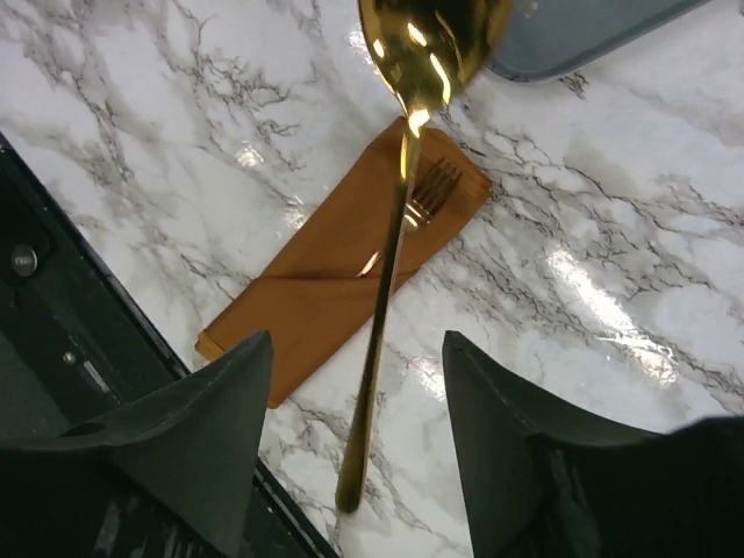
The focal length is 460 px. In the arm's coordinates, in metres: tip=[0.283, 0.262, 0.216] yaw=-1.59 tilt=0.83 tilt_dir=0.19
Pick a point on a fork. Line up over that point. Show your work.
Fork: pixel (435, 188)
Going straight down, the gripper lands at: (427, 288)
Gap right in the picture ≈ 0.009 m
Gap up in the picture ≈ 0.071 m
Picture right, in the arm's axes = (cos(yaw), sin(yaw)) = (cos(-1.59), sin(-1.59)) = (-0.019, -1.000)
Picture up, in the arm's axes = (-sin(yaw), cos(yaw)) = (1.000, -0.019)
Move = gap right × picture right + gap up × picture up = 0.009 × (-0.019, -1.000) + 0.071 × (1.000, -0.019) = (0.071, -0.010) m
Goal = tip + move = (0.283, 0.262) + (0.071, -0.010) = (0.354, 0.252) m
Length of the move = √(0.071² + (-0.010)²) = 0.072 m
Lined up before moving (within 0.02 m)? 0.072 ≥ 0.02, so no
